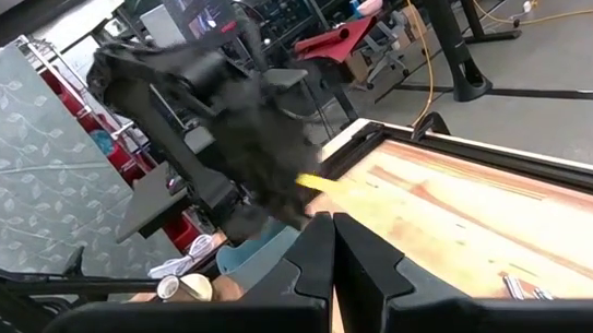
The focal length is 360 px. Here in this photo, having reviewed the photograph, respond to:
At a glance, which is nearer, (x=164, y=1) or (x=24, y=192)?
(x=164, y=1)

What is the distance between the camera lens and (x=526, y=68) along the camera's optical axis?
2.341m

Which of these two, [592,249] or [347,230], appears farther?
[592,249]

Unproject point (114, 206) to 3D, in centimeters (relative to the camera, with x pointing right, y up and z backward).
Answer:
(-107.0, -23.8, -209.5)

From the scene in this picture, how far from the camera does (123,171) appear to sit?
83.92 inches

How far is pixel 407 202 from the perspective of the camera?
556 millimetres

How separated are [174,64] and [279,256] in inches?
13.40

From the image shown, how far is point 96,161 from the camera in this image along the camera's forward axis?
6.639 ft

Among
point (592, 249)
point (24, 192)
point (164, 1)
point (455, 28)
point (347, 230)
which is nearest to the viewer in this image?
point (347, 230)

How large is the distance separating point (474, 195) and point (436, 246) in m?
0.096

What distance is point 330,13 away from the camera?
11.602 ft

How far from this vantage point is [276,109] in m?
0.375

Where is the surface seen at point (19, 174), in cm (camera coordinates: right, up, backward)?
(-147.7, -4.1, -190.1)

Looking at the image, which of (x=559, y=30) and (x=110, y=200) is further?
(x=559, y=30)

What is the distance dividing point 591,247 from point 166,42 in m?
3.084

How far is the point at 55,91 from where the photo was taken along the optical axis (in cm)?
199.6

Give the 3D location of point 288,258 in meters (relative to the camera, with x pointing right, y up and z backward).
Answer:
(-0.002, -0.019, -0.074)

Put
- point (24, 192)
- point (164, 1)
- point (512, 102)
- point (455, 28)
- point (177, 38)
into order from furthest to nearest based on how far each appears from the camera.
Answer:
point (177, 38)
point (455, 28)
point (512, 102)
point (24, 192)
point (164, 1)

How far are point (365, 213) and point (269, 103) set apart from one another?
0.306 m

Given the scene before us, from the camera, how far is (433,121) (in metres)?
0.656

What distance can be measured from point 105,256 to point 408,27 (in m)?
3.225

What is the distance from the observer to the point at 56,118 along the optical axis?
1.914 meters

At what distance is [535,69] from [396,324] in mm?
2783
